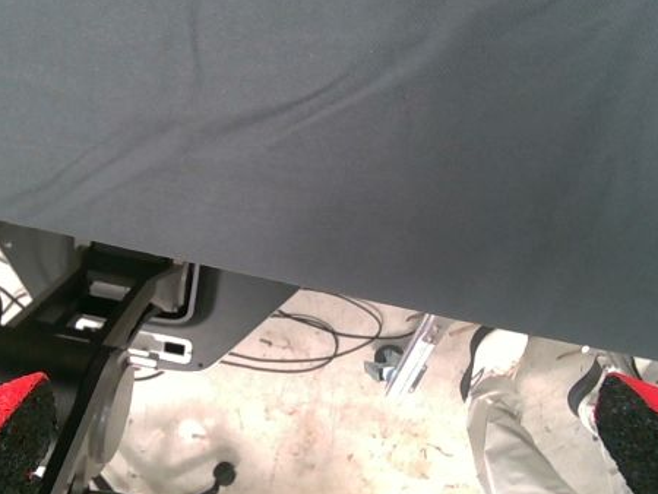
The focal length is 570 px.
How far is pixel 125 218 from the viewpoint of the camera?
0.225m

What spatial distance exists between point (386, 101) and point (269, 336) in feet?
3.986

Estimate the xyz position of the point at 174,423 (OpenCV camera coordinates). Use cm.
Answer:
(-43.1, 49.3, 153.0)

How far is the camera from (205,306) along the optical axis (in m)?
0.947

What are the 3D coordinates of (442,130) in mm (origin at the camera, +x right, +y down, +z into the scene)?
(40, -41, 207)

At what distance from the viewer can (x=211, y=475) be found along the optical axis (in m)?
1.635

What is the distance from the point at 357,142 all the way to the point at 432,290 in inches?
2.85

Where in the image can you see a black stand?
[28,369]

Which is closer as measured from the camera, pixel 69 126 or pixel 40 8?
pixel 40 8

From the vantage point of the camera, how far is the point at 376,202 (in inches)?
8.71

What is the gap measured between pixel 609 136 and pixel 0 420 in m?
0.206

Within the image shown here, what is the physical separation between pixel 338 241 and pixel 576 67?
10.3cm

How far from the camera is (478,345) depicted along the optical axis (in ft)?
4.590

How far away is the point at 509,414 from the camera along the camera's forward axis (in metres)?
1.404

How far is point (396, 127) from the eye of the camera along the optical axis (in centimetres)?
20.6

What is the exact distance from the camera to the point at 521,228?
0.742 ft

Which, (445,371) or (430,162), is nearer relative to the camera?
(430,162)

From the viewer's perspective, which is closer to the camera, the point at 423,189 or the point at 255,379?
the point at 423,189
